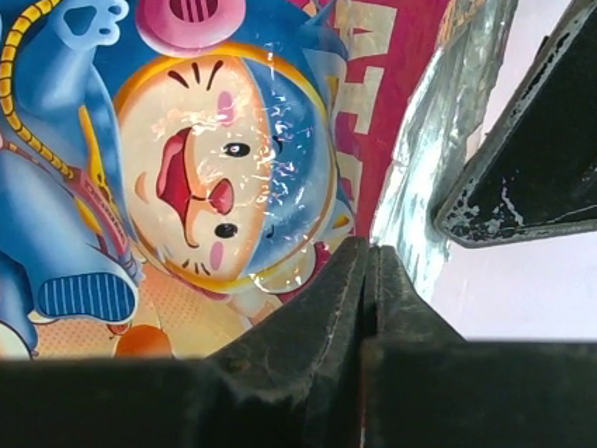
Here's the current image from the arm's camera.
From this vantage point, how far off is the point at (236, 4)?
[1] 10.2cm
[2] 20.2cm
[2] 20.2cm
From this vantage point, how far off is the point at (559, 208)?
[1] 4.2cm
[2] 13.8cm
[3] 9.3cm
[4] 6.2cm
[2] 13.8cm
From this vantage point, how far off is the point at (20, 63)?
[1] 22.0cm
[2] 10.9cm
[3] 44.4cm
[1] 22.0cm
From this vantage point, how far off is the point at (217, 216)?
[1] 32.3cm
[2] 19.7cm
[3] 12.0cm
[2] 19.7cm
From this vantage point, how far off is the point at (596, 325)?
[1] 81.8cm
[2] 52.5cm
[2] 52.5cm
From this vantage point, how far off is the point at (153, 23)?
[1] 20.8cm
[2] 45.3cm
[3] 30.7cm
[1] 20.8cm
